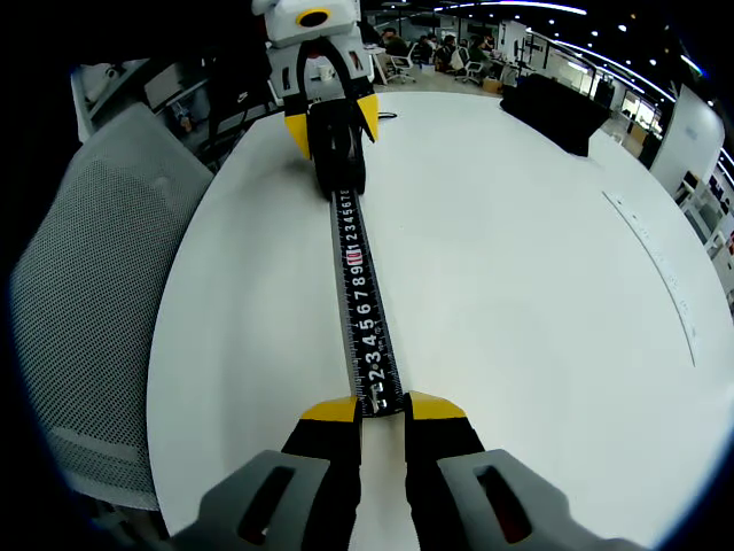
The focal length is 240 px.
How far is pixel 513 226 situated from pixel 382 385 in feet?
0.57

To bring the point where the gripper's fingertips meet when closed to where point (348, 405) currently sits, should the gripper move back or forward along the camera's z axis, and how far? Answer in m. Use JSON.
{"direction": "back", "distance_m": 0.038}

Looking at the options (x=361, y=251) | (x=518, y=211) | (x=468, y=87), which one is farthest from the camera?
(x=468, y=87)

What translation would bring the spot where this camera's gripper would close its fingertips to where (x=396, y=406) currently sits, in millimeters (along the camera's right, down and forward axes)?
(6, 1, -14)

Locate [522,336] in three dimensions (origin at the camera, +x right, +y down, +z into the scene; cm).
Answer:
(9.6, 3.6, 13.6)

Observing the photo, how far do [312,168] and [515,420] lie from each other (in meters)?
0.31

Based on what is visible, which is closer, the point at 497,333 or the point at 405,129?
the point at 497,333

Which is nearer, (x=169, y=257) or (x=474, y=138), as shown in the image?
(x=169, y=257)

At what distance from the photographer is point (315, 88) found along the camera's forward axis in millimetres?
751

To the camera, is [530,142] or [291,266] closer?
[291,266]

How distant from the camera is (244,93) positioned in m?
0.69

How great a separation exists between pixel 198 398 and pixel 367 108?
0.28m

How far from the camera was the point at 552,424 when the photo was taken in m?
0.10

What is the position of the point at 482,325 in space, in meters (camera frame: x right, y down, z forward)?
(0.068, 0.028, 0.144)

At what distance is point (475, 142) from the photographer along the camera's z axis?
0.28 m

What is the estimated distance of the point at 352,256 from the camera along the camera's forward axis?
6.62 inches

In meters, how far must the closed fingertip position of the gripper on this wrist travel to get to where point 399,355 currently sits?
0.03

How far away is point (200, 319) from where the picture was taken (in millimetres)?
158

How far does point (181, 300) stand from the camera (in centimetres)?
17.0

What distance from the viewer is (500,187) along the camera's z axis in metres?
0.22

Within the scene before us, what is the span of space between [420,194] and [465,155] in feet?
0.36

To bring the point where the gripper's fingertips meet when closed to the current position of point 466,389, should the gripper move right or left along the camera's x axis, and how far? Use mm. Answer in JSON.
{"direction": "right", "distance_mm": 48}

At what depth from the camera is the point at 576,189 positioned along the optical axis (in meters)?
0.23

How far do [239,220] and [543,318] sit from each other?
0.29 m

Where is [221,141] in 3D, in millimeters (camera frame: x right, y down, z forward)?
(-988, -896, 1133)

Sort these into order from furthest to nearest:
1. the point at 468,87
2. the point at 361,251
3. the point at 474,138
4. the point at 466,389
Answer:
the point at 468,87
the point at 474,138
the point at 361,251
the point at 466,389

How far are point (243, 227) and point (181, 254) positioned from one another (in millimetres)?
86
